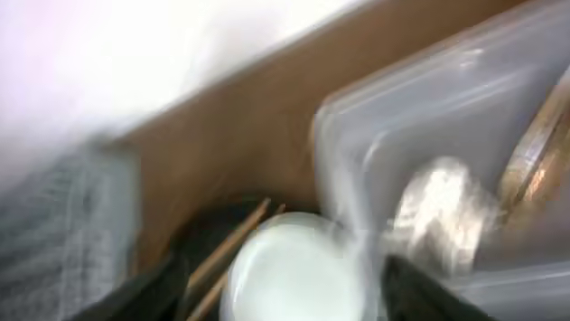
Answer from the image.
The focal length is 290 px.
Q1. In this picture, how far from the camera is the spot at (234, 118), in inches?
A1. 18.9 in

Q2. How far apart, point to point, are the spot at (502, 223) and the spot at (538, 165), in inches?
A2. 2.4 in

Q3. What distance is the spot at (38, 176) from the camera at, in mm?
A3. 558 mm

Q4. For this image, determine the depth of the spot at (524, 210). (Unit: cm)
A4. 26.5 cm

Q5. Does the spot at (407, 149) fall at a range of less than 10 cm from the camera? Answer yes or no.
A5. No

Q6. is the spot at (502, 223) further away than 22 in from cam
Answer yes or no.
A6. No

